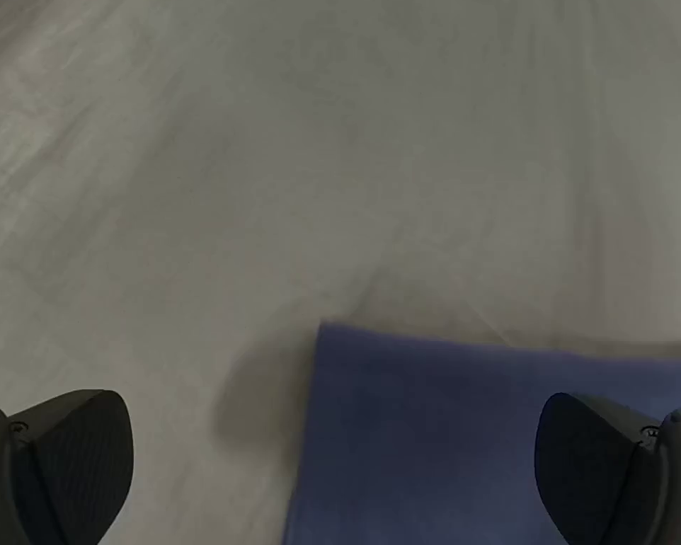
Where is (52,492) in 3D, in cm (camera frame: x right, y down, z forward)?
(-4.9, 4.0, 5.2)

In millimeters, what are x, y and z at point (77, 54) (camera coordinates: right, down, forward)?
(-163, -127, 186)

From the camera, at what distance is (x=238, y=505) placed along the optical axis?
11.5 cm

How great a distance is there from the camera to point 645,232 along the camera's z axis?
0.153 metres

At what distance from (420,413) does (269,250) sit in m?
0.078

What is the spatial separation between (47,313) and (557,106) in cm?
25.7

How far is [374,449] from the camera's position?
12.3 centimetres

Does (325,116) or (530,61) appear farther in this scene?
(530,61)

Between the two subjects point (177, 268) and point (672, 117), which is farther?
point (672, 117)

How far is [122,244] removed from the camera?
14.5 cm

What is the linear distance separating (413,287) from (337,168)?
5.7 cm

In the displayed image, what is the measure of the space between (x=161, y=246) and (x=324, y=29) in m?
0.146

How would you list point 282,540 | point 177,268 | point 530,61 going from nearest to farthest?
1. point 282,540
2. point 177,268
3. point 530,61

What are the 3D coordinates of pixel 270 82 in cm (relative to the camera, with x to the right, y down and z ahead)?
(-3.4, -9.1, 17.7)

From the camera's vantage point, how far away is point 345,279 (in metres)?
0.143

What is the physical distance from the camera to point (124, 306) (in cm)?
13.6

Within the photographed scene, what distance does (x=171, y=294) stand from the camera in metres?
0.139

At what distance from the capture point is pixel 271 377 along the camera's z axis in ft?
0.427

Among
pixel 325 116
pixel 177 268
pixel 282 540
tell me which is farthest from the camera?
pixel 325 116

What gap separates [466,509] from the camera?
0.376ft

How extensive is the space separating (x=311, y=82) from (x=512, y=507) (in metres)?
0.195

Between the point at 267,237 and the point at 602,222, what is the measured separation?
144 mm
